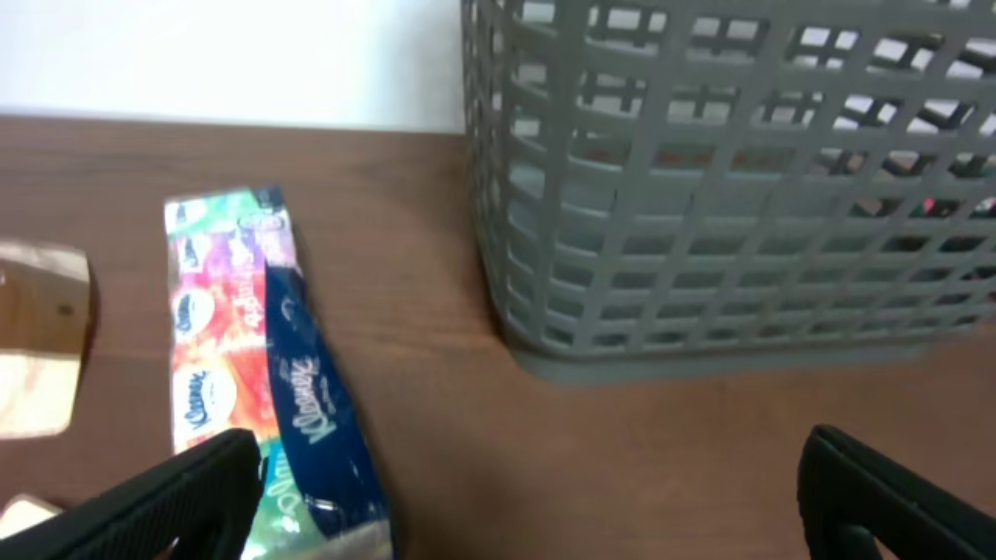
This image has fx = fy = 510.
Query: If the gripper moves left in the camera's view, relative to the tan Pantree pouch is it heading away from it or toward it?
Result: Toward it
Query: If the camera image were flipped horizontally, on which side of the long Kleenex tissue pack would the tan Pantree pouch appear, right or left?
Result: Right
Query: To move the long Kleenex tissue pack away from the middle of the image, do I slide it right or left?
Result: Left
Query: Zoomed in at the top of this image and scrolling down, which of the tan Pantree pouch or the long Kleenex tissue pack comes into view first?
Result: The tan Pantree pouch
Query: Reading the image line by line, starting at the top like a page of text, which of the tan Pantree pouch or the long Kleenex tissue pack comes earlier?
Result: The tan Pantree pouch
